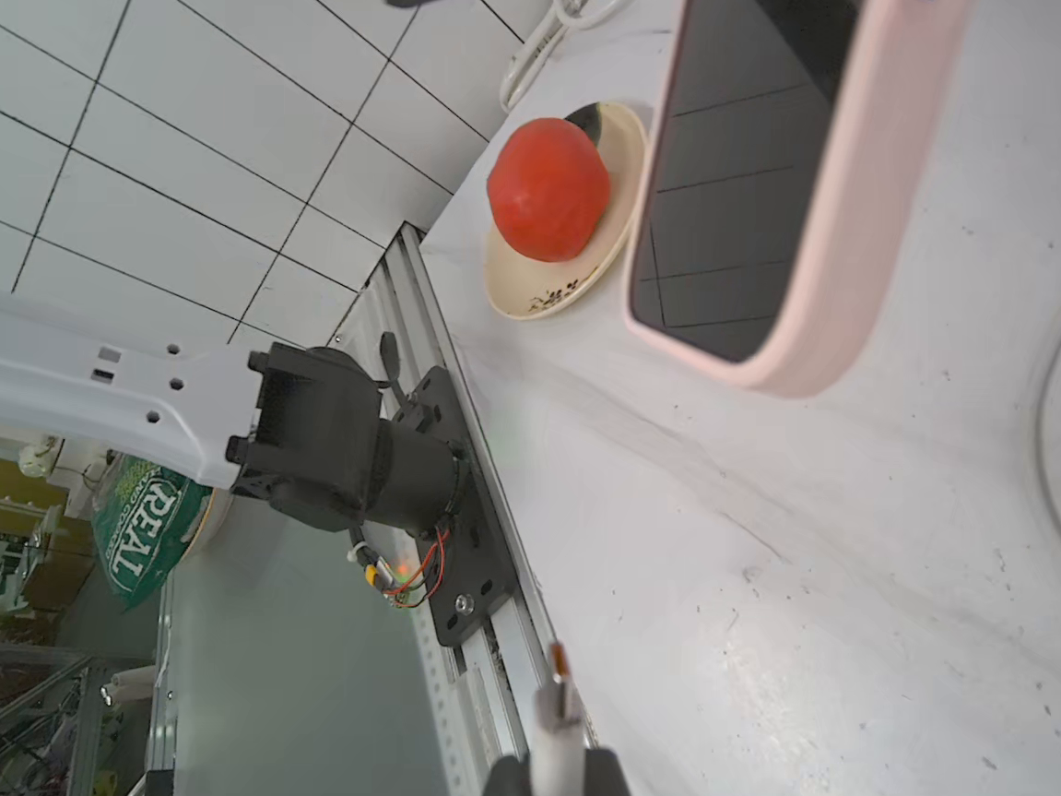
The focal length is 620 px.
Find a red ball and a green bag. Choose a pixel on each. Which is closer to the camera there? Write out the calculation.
Red ball: pixel (551, 180), depth: about 38.1 cm
Green bag: pixel (151, 510), depth: about 68.6 cm
Compare the depths: 38.1 < 68.6
Closer: red ball
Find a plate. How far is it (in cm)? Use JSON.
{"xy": [533, 287], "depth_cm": 44.0}
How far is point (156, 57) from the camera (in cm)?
47.7
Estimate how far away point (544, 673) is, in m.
0.340
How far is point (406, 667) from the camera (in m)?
0.423
